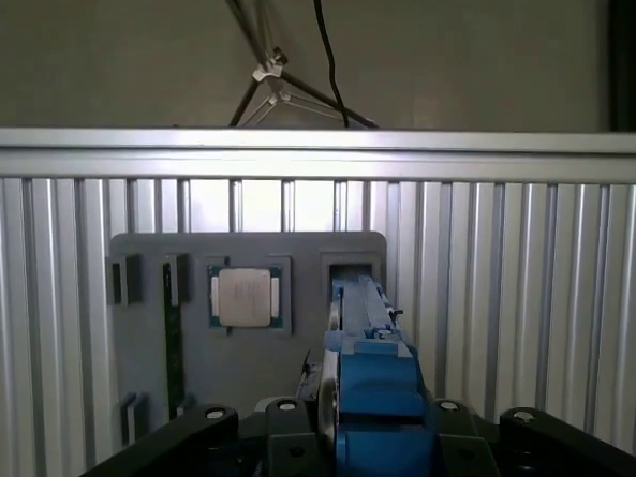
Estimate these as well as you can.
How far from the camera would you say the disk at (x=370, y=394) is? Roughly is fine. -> 10 cm.
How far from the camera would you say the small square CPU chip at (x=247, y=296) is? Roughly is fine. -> 30 cm.
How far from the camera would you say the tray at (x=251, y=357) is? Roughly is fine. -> 32 cm.
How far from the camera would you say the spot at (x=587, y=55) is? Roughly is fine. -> 108 cm.
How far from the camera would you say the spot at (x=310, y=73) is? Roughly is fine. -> 110 cm.
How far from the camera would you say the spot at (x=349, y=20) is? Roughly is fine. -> 109 cm.
